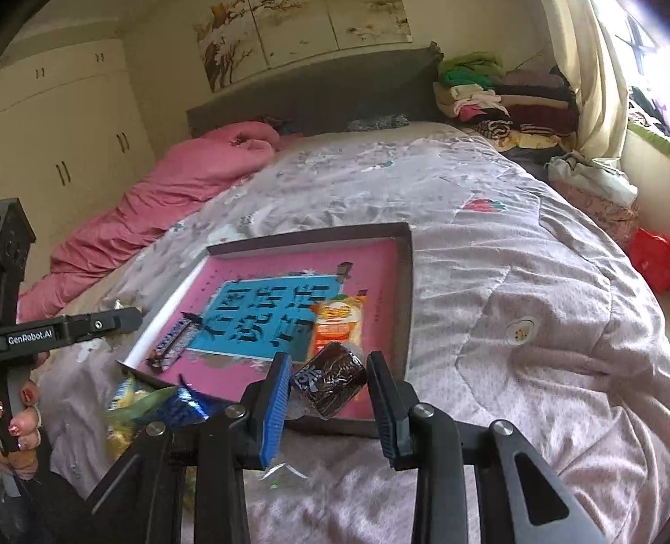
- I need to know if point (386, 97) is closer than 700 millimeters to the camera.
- No.
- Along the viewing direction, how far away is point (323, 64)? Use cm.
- 162.7 centimeters from the camera.
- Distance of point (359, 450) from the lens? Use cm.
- Depth: 14.2 centimeters.
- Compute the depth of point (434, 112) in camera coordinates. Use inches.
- Its depth is about 63.1 inches.
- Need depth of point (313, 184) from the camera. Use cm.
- Depth: 63.1 centimeters.
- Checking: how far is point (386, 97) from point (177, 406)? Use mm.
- I get 2064 millimeters.
